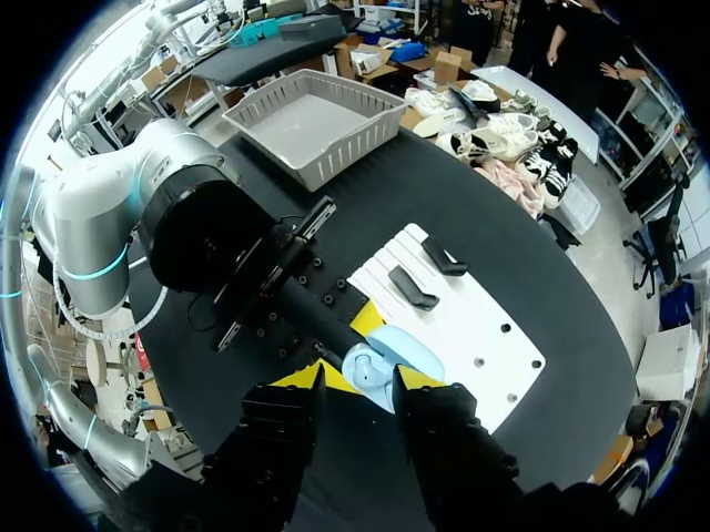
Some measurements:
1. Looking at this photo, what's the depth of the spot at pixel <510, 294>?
approx. 29.2 cm
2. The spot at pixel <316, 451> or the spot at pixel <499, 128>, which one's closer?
the spot at pixel <316, 451>
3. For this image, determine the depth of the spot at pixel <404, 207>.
approx. 34.4 cm
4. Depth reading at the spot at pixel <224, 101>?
approx. 132.8 cm
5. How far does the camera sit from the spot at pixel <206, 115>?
approx. 176.6 cm
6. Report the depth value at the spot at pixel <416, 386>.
approx. 9.8 cm
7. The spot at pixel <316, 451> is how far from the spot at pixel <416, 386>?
approx. 25.6 cm
